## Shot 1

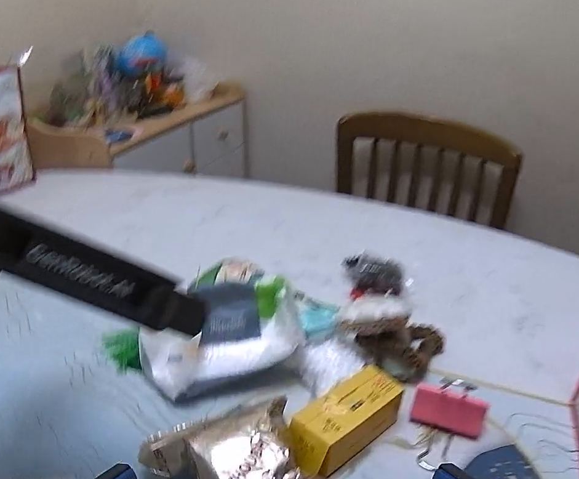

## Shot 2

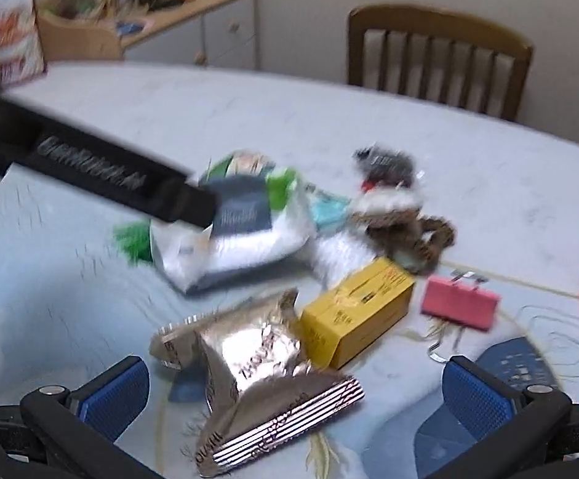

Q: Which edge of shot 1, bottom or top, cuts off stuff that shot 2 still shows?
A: Bottom.
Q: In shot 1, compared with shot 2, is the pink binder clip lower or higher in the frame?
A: Lower.
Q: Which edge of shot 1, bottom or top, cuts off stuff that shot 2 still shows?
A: Bottom.
